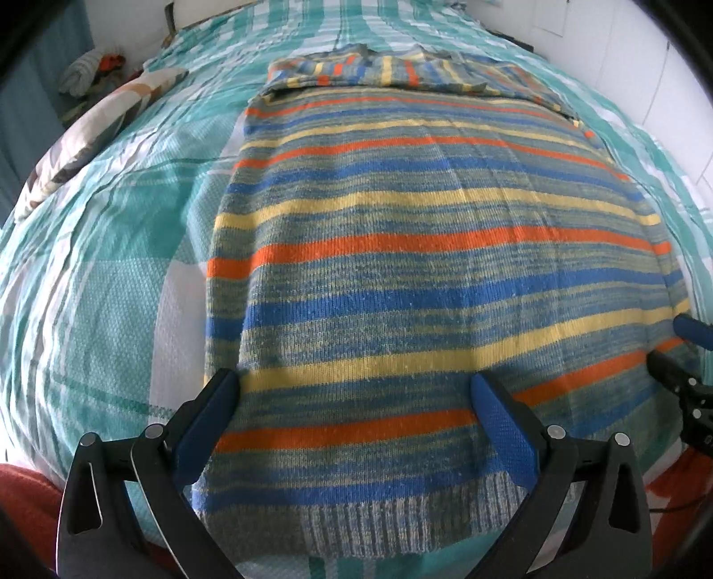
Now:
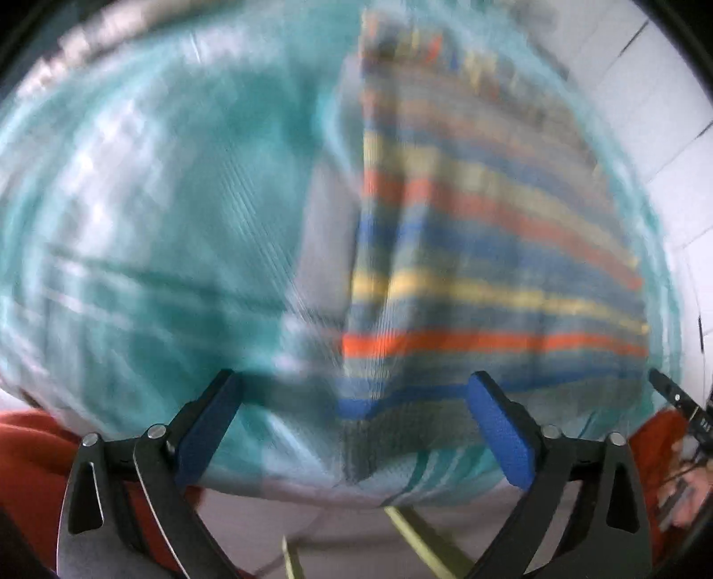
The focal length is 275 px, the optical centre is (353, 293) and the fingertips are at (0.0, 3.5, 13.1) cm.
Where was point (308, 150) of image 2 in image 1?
[165, 248]
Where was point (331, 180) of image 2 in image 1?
[182, 270]
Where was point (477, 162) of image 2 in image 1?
[361, 178]
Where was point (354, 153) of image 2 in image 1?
[208, 229]
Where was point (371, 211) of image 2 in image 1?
[212, 295]
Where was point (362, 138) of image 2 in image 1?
[220, 207]
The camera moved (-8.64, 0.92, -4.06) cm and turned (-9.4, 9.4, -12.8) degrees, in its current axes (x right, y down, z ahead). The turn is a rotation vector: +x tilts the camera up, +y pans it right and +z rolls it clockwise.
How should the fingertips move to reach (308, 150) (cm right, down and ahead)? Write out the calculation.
Same point in image 1: (165, 248)
Lens distortion: too large to triangulate
Depth by eye ≈ 13.9 cm
Right of the camera ≈ -2.6 cm
Down from the camera ≈ -8.1 cm
From the fingertips = (right, down, depth) − fingertips = (-2.6, -8.1, 13.9) − (0.0, 3.5, 13.1) = (-2.6, -11.6, 0.8) cm
Would the fingertips close on that exact spot? no
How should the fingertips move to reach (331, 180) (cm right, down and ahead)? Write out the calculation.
Same point in image 1: (182, 270)
Lens distortion: too large to triangulate
Depth by eye ≈ 13.8 cm
Right of the camera ≈ -1.2 cm
Down from the camera ≈ -6.1 cm
From the fingertips = (right, down, depth) − fingertips = (-1.2, -6.1, 13.8) − (0.0, 3.5, 13.1) = (-1.2, -9.6, 0.7) cm
Would the fingertips close on that exact spot? no
